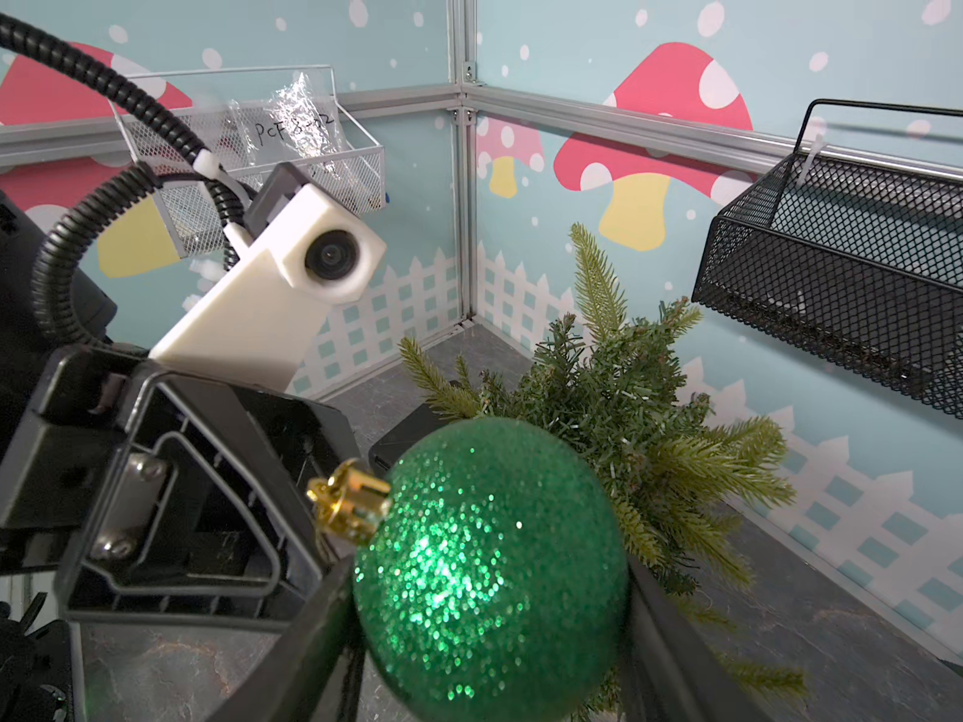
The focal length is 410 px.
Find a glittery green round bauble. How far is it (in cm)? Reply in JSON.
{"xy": [491, 570], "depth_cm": 7.0}
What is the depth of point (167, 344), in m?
0.15
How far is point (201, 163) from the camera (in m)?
0.15
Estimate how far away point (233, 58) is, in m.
0.50
